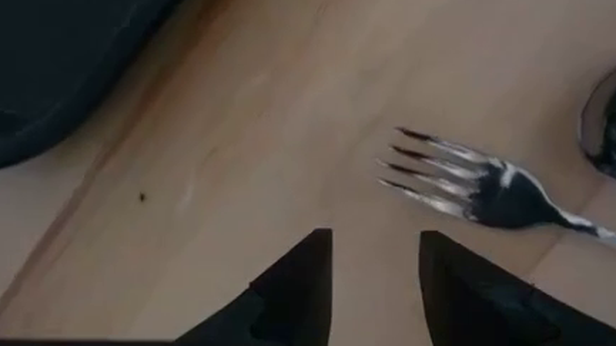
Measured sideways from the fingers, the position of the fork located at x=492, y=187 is 1.5 inches to the right.
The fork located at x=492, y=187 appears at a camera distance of 5.6 inches.
